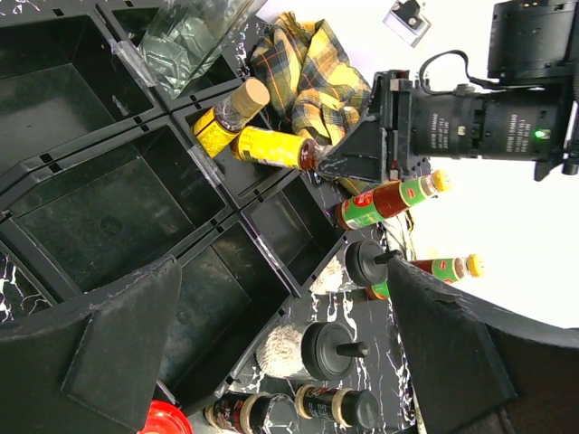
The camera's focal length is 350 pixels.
The spot at (52, 32) sits 32.1 cm from the camera.
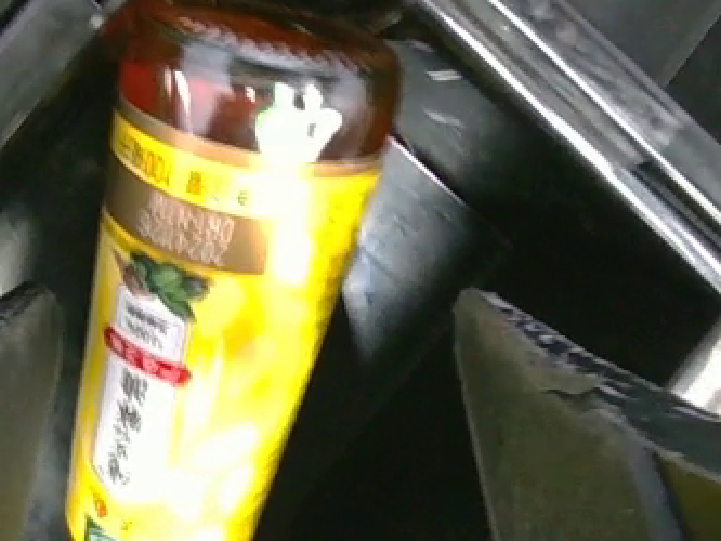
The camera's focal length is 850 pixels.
The spot at (150, 342) sits 13.1 cm from the camera.
